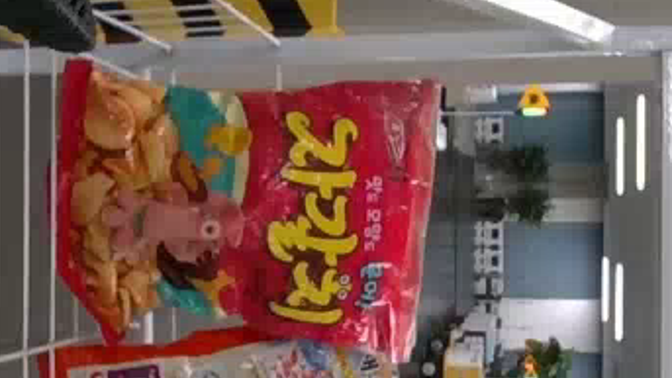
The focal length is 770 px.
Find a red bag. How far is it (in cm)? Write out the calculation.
Location: (240, 204)
Edges: (59, 199), (425, 222)
Apparent size = √((425 - 59)² + (222 - 199)²) = 367 px
Actual size ≈ 21.0 cm
Depth = focal length · actual size / apparent size = 770 · 21.0 / 367 = 44.1 cm
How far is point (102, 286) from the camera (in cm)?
43.4
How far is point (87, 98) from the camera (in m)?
0.42
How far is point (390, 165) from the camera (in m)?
0.46
